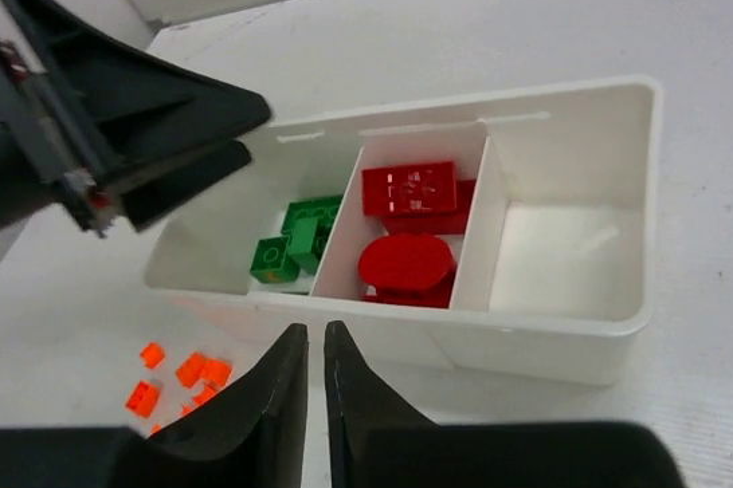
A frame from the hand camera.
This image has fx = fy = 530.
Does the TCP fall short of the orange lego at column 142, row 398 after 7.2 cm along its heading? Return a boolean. true
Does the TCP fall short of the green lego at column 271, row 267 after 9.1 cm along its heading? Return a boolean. true
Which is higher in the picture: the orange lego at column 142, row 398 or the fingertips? The fingertips are higher in the picture.
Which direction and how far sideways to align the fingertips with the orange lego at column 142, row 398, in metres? Something like 0.143 m to the left.
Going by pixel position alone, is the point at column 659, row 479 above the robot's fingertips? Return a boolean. False.
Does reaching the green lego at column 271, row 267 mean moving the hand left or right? The answer is left.
